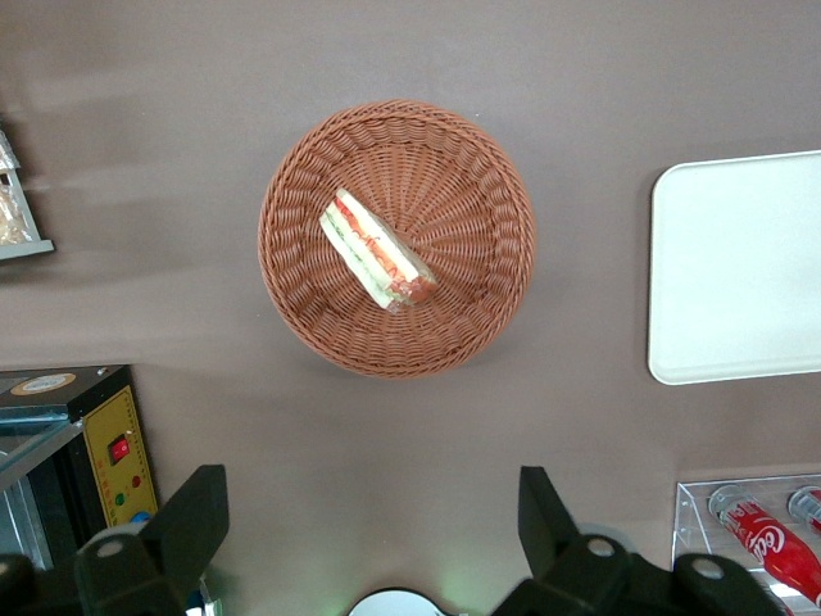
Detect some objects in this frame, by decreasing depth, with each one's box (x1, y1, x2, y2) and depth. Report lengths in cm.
1. clear plastic bin: [672, 475, 821, 615], 67.8 cm
2. white rectangular tray: [648, 150, 821, 385], 58.6 cm
3. round wicker basket: [258, 100, 535, 379], 55.2 cm
4. red Coca-Cola bottle: [708, 485, 821, 607], 54.9 cm
5. black and yellow machine: [0, 366, 158, 570], 51.0 cm
6. wrapped sandwich: [319, 189, 437, 312], 46.7 cm

